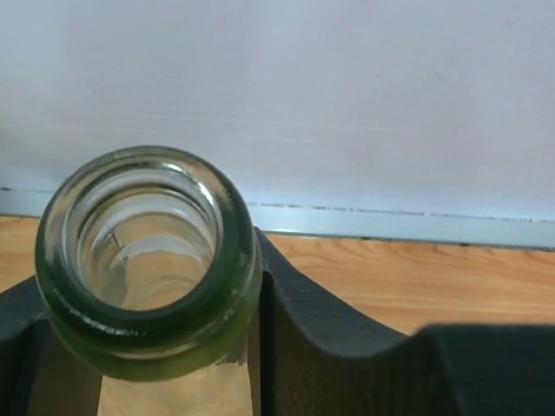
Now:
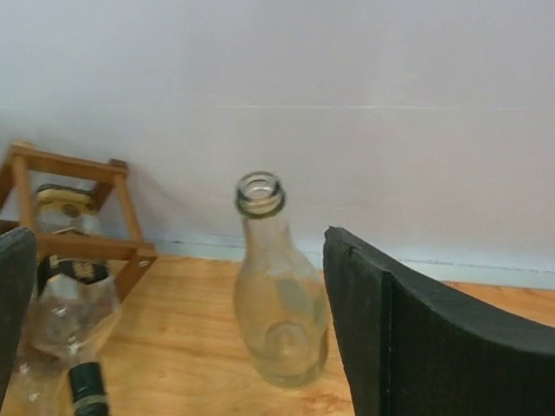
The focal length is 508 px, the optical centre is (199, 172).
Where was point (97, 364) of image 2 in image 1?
out of view
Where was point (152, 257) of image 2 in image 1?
out of view
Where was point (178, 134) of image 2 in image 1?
out of view
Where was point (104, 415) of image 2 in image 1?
out of view
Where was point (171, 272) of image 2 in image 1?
out of view
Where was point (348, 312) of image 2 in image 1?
on the gripper
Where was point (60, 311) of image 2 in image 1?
out of view
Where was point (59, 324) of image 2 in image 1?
out of view
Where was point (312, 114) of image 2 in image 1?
out of view
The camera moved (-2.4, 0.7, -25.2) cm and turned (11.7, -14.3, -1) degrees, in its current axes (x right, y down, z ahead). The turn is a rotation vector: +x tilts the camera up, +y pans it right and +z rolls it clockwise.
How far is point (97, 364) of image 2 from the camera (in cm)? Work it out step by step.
Same point in image 1: out of view, so can't triangulate
Depth ≈ 42.2 cm
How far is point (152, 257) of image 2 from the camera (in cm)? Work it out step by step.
Same point in image 1: out of view, so can't triangulate
Depth ≈ 46.6 cm
